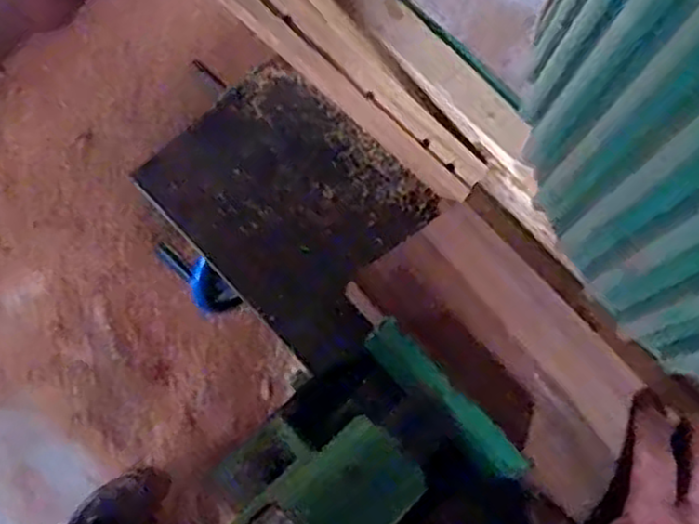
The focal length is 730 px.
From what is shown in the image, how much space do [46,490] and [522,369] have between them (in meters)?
1.085

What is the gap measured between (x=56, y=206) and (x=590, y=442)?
4.040 ft

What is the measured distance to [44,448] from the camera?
131.9cm

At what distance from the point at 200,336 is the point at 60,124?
0.508m

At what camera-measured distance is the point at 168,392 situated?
131.6 cm

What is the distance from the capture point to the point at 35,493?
127.7 centimetres

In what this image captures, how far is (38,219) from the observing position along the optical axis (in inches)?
55.81

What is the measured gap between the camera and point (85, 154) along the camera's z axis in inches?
56.31

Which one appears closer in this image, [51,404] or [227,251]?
[227,251]

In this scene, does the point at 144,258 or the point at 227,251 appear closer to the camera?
the point at 227,251

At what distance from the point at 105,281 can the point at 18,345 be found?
208 mm

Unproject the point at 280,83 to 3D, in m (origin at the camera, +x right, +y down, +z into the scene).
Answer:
(-0.053, -0.136, 0.553)

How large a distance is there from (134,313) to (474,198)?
3.366 feet

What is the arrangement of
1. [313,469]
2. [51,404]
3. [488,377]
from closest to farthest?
[313,469] → [488,377] → [51,404]

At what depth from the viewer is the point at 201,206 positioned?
21.36 inches

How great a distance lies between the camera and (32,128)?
1.405 meters

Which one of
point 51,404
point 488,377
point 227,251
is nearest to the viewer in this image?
point 488,377

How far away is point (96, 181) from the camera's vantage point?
142.8 centimetres

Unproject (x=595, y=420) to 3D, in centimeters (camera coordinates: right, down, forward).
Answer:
(15.1, 9.7, 45.6)

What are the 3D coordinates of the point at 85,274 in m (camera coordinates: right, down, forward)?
(-0.514, 0.024, 1.409)

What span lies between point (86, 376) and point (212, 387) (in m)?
0.252

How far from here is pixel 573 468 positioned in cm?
44.6

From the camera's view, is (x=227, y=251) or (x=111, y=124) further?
(x=111, y=124)
